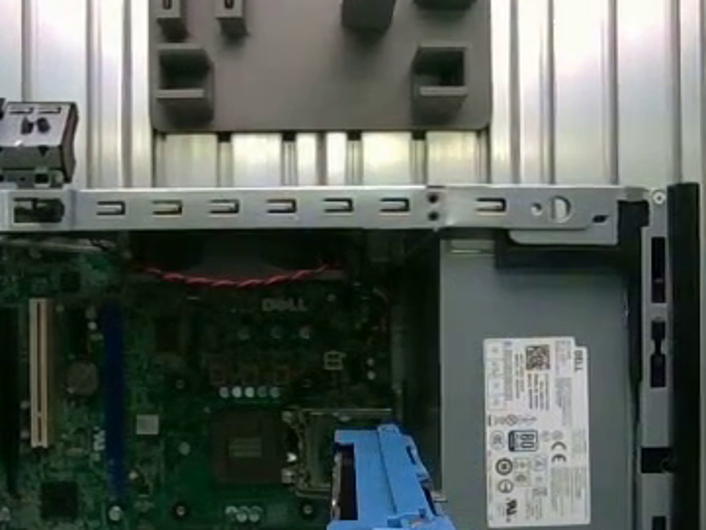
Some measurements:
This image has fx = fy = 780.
camera-to-power supply at (x=536, y=419) distance = 31 cm.
depth at the motherboard at (x=145, y=439) = 45 cm.
distance camera to the surface at (x=442, y=372) = 31 cm.
the surface at (x=661, y=92) distance from viewpoint = 49 cm.
the surface at (x=409, y=341) or the surface at (x=587, y=456) farther away = The surface at (x=409, y=341).
the surface at (x=77, y=358) camera distance = 44 cm.
